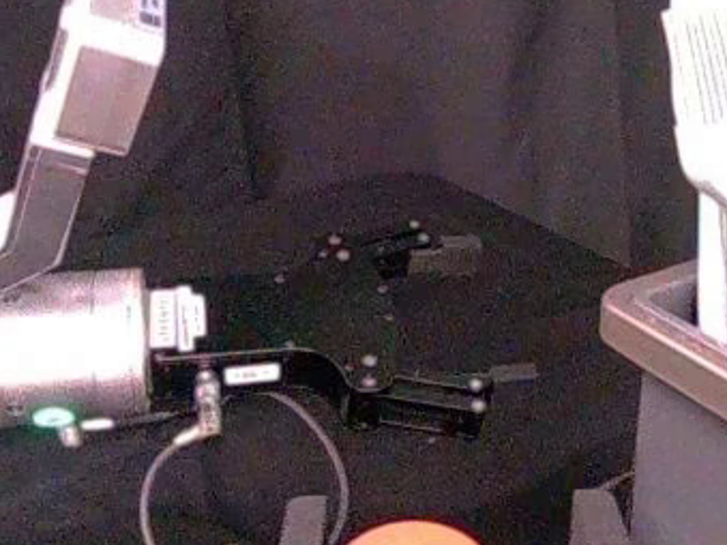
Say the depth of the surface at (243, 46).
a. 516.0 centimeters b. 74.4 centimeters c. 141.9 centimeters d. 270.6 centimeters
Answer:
b
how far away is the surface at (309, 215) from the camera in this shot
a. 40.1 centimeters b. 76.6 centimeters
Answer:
b
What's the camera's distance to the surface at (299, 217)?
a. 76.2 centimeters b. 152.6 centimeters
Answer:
a
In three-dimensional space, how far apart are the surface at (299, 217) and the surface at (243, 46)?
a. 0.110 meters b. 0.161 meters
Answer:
b
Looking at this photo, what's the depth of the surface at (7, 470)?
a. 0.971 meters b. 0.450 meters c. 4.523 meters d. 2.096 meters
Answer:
b
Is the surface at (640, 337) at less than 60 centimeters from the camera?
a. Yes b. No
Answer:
a
